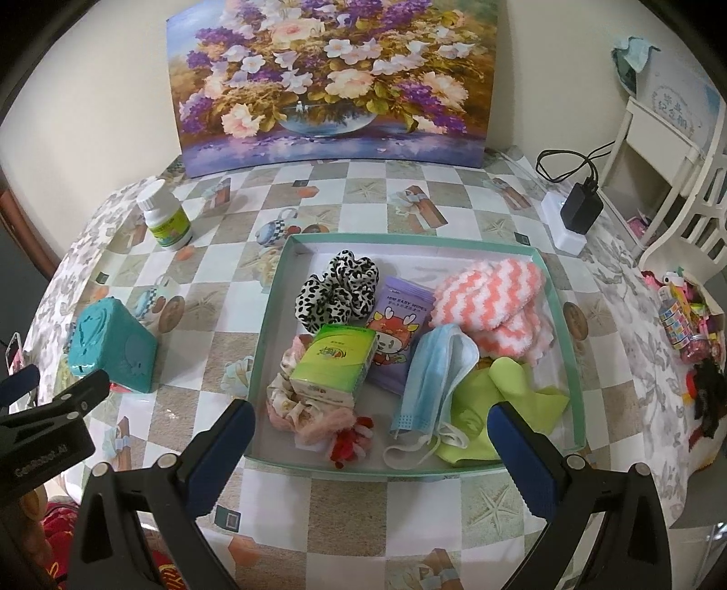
- Need the closer of the spot at pixel <262, 438> and the tray at <272, 336> to the camera.
- The spot at pixel <262, 438>.
- What is the distance between the camera and the spot at pixel <260, 479>? Round it.
- 20 cm.
- Along the viewing direction, how far away is the spot at pixel <525, 125>? Round it.
- 42 cm.
- Does the spot at pixel <295, 116> or the spot at pixel <552, 158> sit farther from the camera?
- The spot at pixel <552, 158>.
